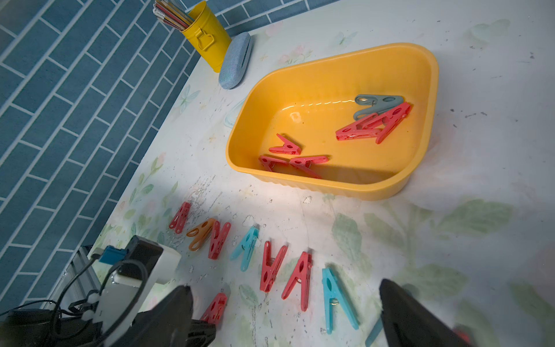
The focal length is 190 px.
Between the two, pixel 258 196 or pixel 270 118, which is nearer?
pixel 258 196

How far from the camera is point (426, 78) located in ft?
0.66

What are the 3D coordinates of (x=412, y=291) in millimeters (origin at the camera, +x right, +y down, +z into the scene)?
(124, 97, 181)

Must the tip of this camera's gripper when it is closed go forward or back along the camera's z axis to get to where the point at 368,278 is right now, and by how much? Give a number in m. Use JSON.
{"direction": "forward", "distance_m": 0.107}

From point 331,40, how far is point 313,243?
358 millimetres

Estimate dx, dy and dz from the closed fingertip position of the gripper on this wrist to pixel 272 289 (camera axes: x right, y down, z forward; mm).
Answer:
(-10, 78, 151)

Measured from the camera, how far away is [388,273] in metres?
0.20

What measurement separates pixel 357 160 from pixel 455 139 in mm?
101

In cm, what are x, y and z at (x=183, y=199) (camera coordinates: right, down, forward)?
(-20.2, 3.8, 41.1)

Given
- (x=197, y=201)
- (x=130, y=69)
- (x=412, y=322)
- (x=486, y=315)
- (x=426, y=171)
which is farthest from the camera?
(x=130, y=69)

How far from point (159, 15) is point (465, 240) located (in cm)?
62.7

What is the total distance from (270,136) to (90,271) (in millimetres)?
485

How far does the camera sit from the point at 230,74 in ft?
1.49

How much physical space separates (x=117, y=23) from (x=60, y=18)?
11.5 centimetres

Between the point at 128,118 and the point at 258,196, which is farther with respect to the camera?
the point at 128,118

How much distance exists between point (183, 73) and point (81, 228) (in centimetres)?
55.3

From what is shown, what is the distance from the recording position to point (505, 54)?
0.727 feet

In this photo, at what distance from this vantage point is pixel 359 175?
0.25 meters

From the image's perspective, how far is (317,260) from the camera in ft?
0.77

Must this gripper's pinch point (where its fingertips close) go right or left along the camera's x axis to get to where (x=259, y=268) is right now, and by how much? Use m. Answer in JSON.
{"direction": "left", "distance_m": 0.028}

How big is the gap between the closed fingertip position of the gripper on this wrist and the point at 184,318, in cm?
4.5

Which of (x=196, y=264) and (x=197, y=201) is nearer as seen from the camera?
(x=196, y=264)

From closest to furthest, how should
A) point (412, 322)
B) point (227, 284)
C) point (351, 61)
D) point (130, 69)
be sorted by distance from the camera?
point (412, 322)
point (351, 61)
point (227, 284)
point (130, 69)

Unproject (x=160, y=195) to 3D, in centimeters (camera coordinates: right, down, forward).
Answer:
(-28.4, 3.5, 46.2)

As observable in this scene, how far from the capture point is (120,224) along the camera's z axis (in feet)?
1.65

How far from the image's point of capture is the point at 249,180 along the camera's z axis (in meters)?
0.34

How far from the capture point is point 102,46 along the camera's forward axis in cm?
52.6
